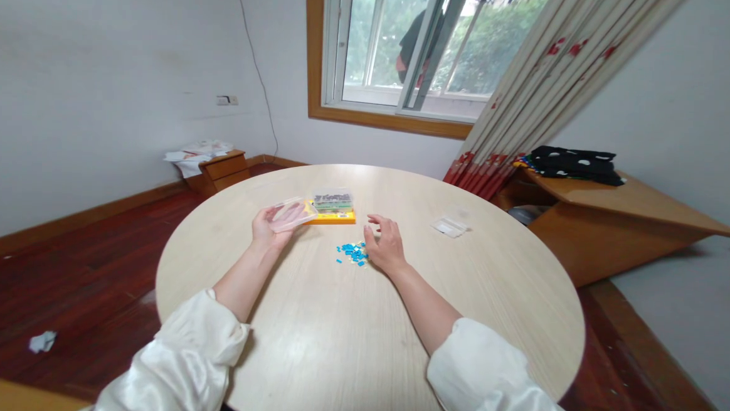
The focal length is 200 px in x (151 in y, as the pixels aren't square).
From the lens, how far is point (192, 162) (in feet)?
4.244

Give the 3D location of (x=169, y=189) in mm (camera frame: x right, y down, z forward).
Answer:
(-1729, -194, 1565)

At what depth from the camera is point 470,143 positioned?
1.578 m

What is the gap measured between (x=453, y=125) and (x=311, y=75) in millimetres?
1253

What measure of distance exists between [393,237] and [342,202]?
19.1cm

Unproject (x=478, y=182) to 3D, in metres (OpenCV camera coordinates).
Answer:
(0.909, -0.248, 1.772)

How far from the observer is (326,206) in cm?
46.8

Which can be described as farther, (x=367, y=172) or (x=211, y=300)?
(x=367, y=172)

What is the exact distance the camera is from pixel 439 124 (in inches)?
68.03

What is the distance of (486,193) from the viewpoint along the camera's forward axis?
1.843 meters

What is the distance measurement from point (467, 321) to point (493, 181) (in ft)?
5.908

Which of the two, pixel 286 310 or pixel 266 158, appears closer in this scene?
pixel 286 310

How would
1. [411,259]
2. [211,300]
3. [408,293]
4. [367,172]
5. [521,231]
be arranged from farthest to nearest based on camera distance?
1. [367,172]
2. [521,231]
3. [411,259]
4. [408,293]
5. [211,300]

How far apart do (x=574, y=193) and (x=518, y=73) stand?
0.947 meters

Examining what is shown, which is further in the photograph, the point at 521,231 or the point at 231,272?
the point at 521,231

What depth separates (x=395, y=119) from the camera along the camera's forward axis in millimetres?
1721

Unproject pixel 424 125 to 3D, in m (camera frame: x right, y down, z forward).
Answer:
(0.481, -0.877, 1.759)

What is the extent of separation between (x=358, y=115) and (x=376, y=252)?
1822 millimetres

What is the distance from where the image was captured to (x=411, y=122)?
173.3 cm

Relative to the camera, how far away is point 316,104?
5.770 ft

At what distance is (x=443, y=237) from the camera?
0.492 metres

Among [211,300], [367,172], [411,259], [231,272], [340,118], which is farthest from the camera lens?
[340,118]

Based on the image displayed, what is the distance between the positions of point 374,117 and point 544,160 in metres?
1.223
